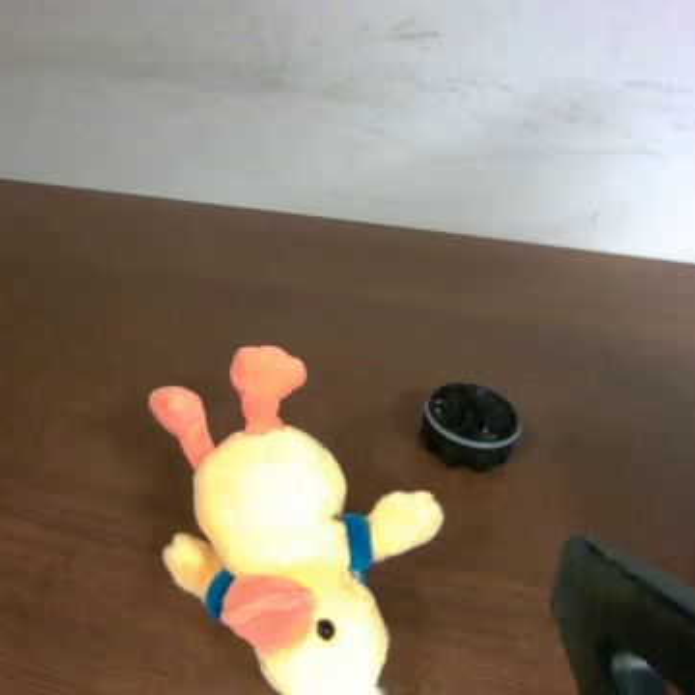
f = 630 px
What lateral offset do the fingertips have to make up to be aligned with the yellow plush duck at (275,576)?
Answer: 0.005 m right
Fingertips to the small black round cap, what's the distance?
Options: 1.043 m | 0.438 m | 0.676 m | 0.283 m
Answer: 0.283 m
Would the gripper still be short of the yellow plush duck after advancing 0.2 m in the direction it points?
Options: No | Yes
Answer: No
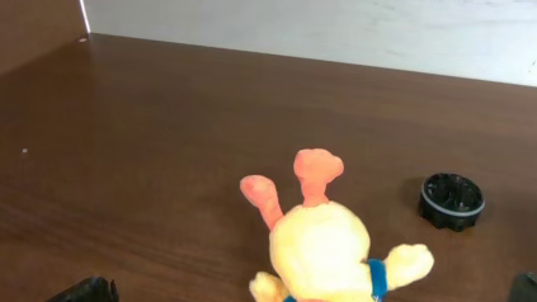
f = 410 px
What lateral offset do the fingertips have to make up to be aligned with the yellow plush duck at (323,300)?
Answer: 0.005 m right
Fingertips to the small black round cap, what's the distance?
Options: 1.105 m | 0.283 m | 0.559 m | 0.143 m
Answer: 0.283 m
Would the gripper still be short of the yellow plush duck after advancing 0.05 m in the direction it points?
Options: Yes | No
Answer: Yes
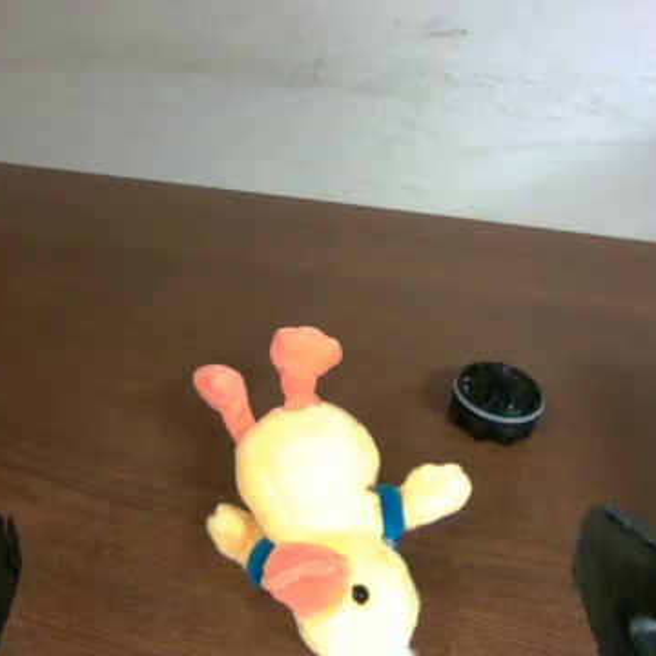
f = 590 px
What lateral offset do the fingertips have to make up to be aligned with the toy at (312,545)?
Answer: 0.005 m right
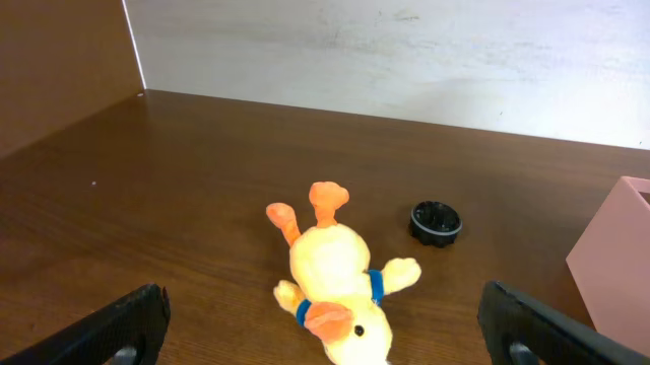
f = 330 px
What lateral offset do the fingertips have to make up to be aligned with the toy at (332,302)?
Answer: 0.005 m right
